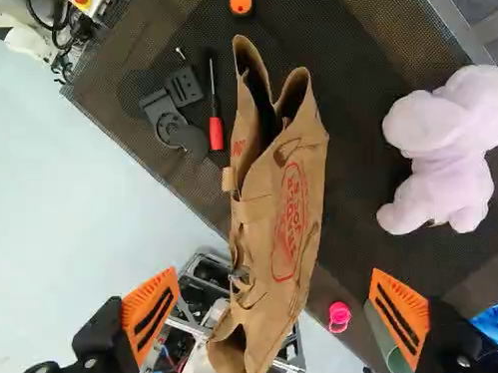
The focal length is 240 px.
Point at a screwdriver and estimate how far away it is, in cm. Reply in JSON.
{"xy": [216, 132], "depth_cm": 48.5}
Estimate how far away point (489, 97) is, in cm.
31.8
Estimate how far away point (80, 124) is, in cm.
110.9
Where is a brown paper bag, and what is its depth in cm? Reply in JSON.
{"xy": [275, 175], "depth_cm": 27.2}
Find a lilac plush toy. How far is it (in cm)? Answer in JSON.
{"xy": [446, 128], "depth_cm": 34.7}
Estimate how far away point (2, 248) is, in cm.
127.8
